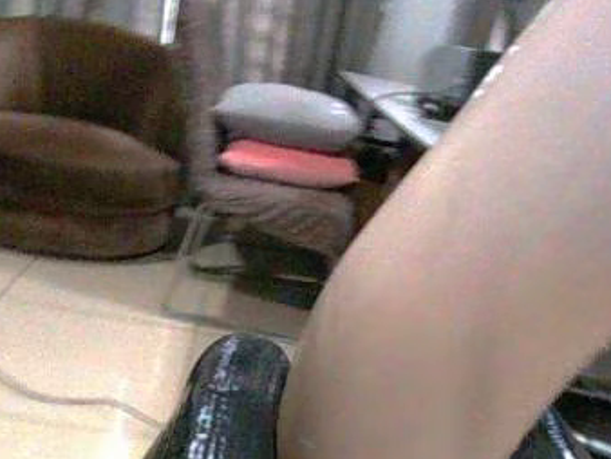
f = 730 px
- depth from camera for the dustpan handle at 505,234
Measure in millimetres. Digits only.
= 58
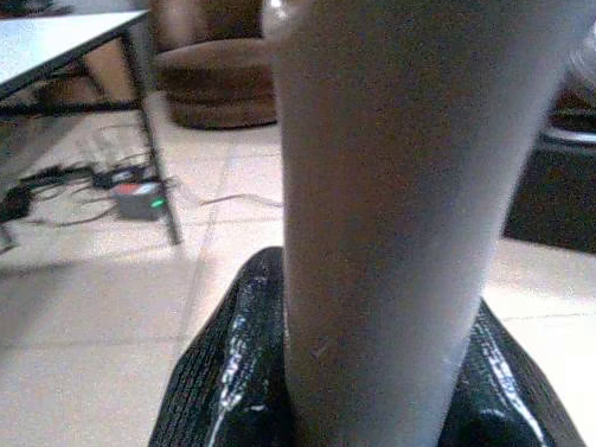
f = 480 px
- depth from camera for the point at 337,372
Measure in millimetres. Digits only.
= 55
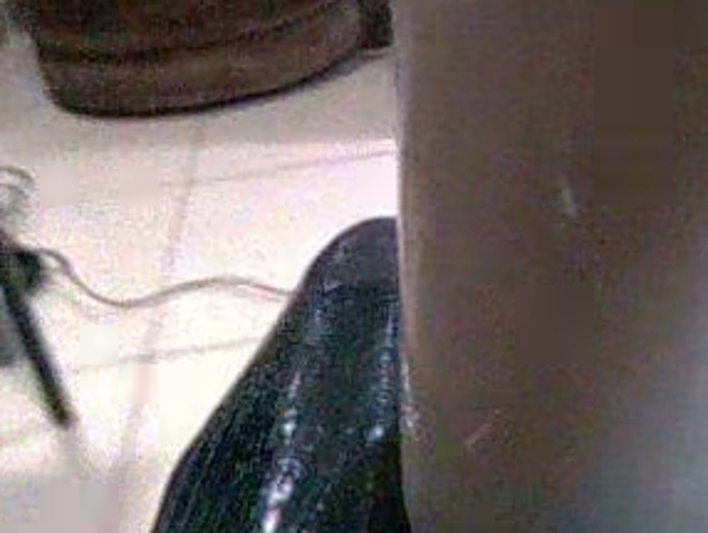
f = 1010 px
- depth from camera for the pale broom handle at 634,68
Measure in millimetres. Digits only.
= 47
